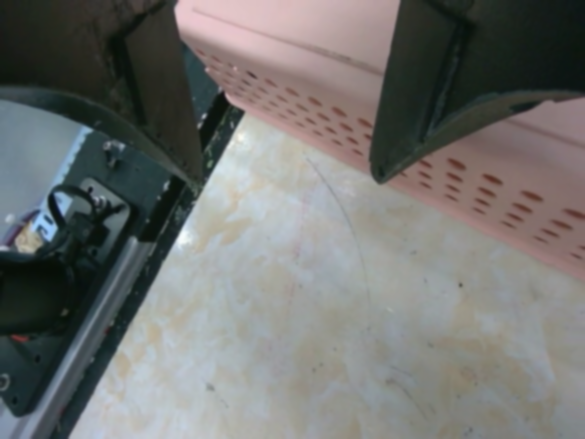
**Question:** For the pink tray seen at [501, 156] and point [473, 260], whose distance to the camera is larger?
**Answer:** Probably point [473, 260].

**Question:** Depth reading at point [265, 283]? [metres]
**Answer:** It's about 0.236 meters away.

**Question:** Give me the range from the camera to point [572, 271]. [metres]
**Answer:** The camera is 0.170 meters from point [572, 271].

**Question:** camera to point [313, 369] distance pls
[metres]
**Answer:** 0.213 meters or so.

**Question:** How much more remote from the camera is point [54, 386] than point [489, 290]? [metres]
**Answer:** 0.104 meters farther.

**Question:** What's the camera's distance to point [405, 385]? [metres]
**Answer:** It's 0.192 meters away.

